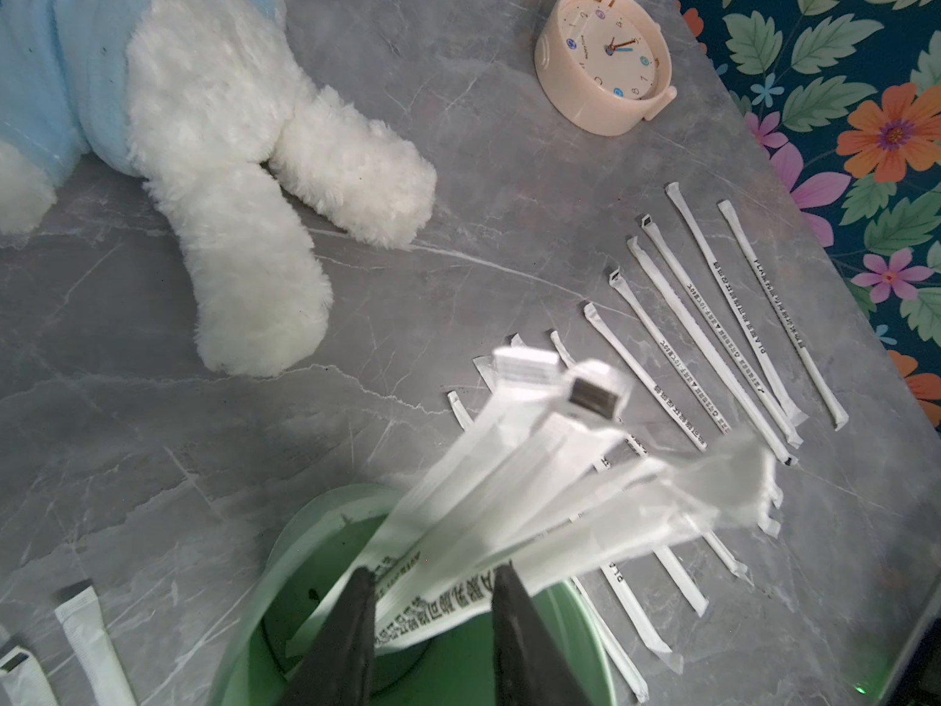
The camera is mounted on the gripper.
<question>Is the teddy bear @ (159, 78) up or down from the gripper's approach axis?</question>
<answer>Up</answer>
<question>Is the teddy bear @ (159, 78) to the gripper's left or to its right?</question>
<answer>left</answer>
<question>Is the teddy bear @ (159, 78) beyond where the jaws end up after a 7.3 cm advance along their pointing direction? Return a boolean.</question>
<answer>True</answer>
